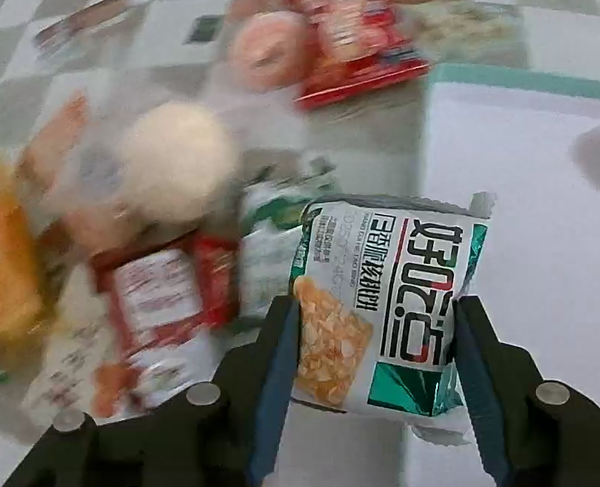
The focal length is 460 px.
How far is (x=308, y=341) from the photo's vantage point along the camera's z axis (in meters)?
0.120

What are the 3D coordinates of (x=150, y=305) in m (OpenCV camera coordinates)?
(-0.066, 0.028, 0.192)

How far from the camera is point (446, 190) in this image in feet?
0.715

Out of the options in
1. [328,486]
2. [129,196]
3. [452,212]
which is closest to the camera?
[452,212]

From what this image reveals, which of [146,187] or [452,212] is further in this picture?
[146,187]

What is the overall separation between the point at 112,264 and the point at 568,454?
0.190 meters

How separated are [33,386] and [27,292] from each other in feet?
0.162

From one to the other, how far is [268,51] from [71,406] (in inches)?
8.33

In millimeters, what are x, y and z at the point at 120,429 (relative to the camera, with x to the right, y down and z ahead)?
(-36, 36, 79)

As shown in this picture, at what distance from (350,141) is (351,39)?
0.055 meters

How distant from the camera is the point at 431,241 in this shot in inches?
4.61

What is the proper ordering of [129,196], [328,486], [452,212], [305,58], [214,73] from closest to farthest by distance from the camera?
[452,212] < [328,486] < [129,196] < [305,58] < [214,73]

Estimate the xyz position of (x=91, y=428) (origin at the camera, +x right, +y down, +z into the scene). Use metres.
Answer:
(-0.040, 0.035, 0.074)

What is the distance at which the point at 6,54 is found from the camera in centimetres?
31.0

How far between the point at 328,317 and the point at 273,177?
0.130 metres

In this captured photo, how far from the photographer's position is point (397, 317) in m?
0.113

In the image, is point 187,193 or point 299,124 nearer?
point 187,193

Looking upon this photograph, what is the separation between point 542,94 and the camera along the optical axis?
0.212 metres

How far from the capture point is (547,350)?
0.187m

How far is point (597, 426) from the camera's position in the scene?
61 millimetres

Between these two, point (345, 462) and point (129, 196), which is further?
point (129, 196)

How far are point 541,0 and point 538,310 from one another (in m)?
0.217

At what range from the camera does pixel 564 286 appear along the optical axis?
0.195 meters
